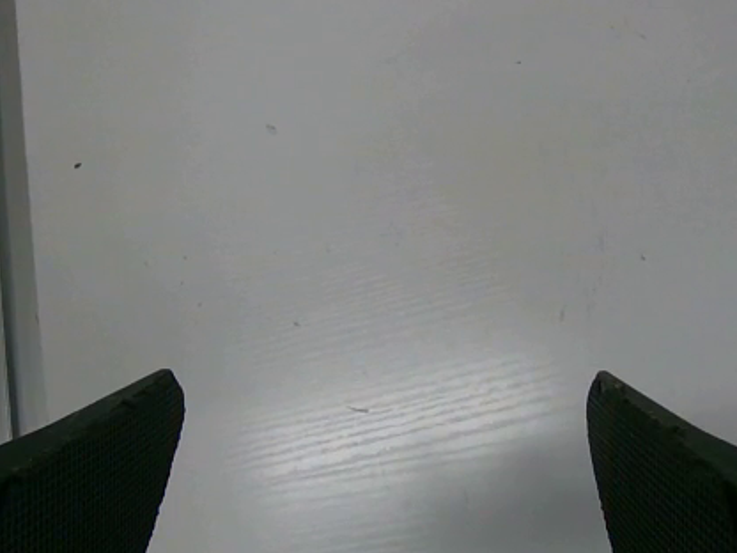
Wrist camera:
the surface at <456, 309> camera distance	36.2 centimetres
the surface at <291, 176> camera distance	39.8 centimetres
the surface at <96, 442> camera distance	11.1 centimetres
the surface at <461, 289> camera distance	36.4 centimetres
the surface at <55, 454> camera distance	10.0 centimetres
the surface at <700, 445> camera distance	9.7 centimetres
